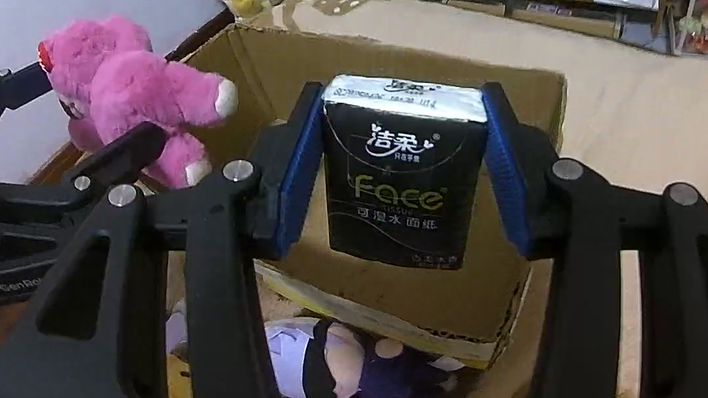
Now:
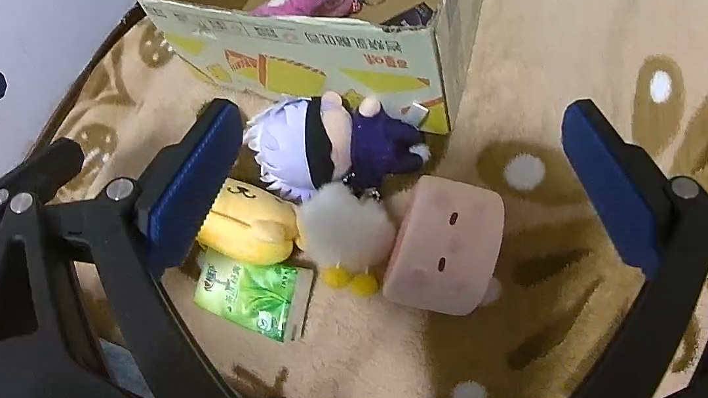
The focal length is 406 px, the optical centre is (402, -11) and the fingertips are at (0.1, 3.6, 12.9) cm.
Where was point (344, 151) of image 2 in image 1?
[350, 387]
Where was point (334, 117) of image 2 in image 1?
[341, 355]
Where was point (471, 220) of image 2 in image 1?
out of view
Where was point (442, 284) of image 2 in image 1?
out of view
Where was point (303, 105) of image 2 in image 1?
[302, 340]
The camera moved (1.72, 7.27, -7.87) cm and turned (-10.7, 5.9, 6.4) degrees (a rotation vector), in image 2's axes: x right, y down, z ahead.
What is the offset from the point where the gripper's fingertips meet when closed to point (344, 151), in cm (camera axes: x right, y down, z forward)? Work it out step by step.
Same point in image 1: (350, 387)
Lens distortion: too large to triangulate
Estimated depth: about 24.1 cm
Right of the camera: about -3.7 cm
Down from the camera: about 10.3 cm
Offset = (right, down, depth) - fingertips = (-3.7, 10.3, 24.1) - (0.1, 3.6, 12.9) = (-3.8, 6.7, 11.2) cm
Would closing now pinch that exact spot? no
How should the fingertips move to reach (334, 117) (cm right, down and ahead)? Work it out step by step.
Same point in image 1: (341, 355)
Lens distortion: too large to triangulate
Estimated depth: about 24.4 cm
Right of the camera: about -4.3 cm
Down from the camera: about 8.0 cm
Offset = (right, down, depth) - fingertips = (-4.3, 8.0, 24.4) - (0.1, 3.6, 12.9) = (-4.4, 4.4, 11.5) cm
Would closing now pinch that exact spot? no
